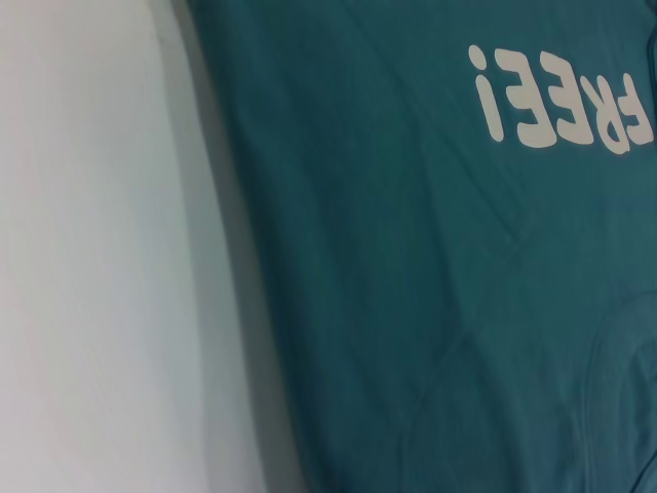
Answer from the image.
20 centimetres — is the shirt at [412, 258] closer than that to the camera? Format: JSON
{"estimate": false}
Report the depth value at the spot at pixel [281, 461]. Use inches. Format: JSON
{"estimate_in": 7.5}
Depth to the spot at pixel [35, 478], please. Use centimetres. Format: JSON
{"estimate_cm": 15.1}
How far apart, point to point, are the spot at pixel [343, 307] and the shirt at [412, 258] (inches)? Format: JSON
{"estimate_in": 1.7}
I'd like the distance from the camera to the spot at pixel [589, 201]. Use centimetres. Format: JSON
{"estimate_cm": 33.2}
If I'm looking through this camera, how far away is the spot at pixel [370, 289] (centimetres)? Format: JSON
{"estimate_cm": 21.8}
